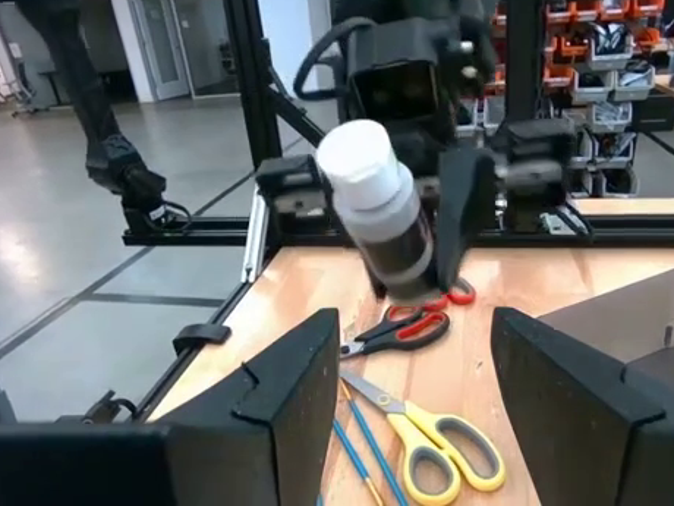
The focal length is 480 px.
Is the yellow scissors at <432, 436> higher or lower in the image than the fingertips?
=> lower
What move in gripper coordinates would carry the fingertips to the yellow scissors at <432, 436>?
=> 0.040 m right, 0.214 m down, 0.199 m forward
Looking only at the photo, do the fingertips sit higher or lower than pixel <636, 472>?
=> higher
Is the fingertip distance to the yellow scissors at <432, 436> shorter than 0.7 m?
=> yes
